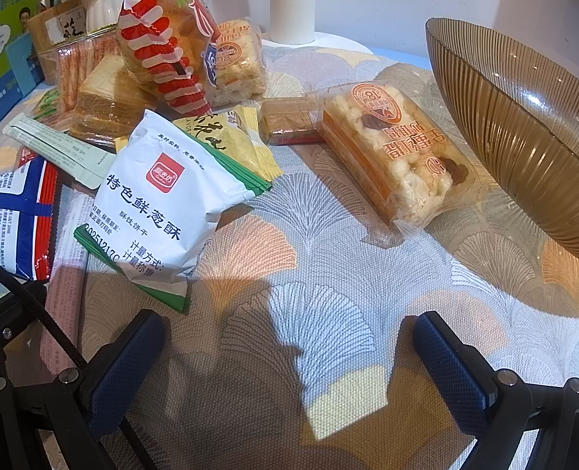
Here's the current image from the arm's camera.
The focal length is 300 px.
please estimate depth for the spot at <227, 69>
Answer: 17.2 cm from the camera.
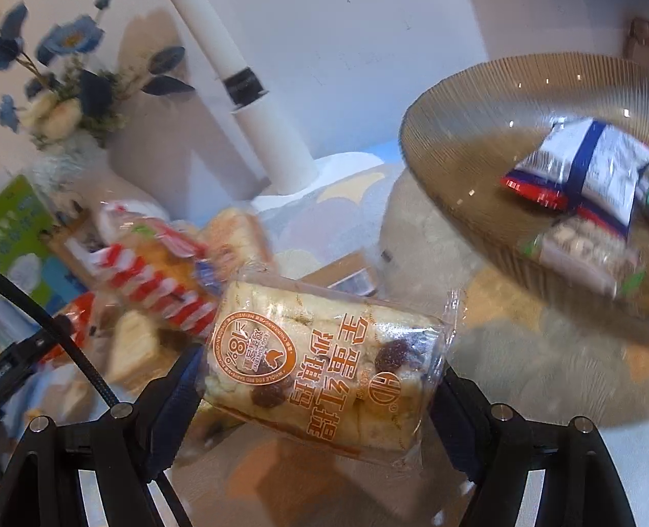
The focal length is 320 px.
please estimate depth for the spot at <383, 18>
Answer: 25.1 cm from the camera.
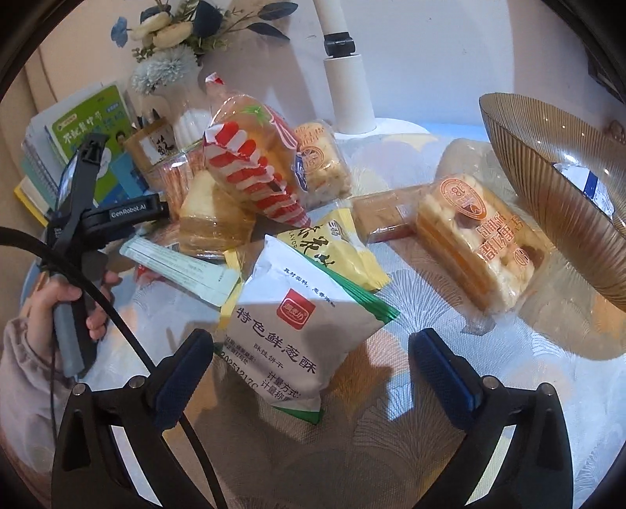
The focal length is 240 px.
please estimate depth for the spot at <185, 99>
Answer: 25.1 cm from the camera.
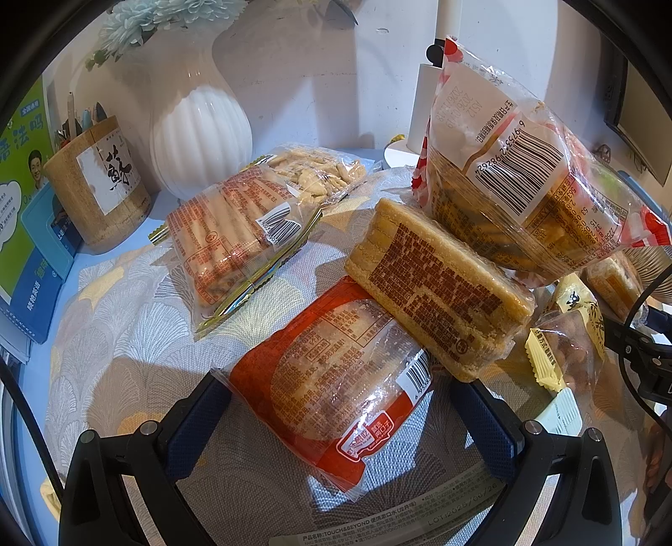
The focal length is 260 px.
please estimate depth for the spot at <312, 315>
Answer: 9.2 cm from the camera.
